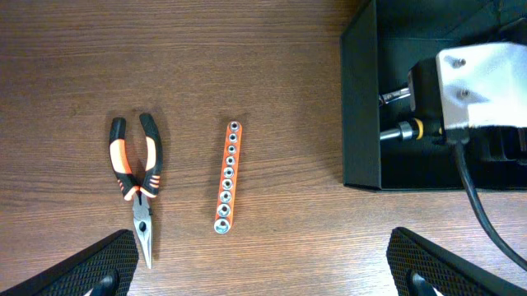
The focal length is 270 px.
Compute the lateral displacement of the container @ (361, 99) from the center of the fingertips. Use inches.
right: 3.8 inches
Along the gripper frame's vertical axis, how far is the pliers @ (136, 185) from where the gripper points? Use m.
down: 0.090 meters
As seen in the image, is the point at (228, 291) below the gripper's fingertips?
yes
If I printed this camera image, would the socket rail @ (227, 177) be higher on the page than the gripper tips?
yes
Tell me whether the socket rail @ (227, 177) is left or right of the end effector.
left
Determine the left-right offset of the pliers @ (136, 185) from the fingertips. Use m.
left: 0.137 meters
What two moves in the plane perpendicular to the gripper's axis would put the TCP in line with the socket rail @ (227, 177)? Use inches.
left: 1.5 inches, then down: 3.2 inches
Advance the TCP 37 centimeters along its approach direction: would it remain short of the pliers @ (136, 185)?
no
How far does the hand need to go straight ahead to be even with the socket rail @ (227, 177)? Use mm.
171 millimeters
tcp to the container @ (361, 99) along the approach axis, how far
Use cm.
18.9 centimeters
